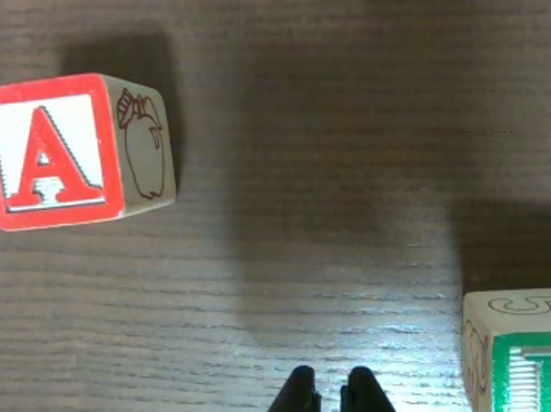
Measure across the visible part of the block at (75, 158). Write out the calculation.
Real size ≈ 3.0 cm
Endpoints: (64, 78), (84, 223)
Apparent size = √((84 - 64)² + (223 - 78)²) = 146 px
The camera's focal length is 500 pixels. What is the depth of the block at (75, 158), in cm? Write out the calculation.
Distance = focal length · real size / apparent size = 500 · 3.0 / 146 = 10.3 cm
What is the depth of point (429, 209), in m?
0.13
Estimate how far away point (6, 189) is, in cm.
10.4
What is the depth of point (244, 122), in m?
0.13
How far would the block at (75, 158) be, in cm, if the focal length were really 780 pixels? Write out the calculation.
Distance = focal length · real size / apparent size = 780 · 3.0 / 146 = 16.0 cm
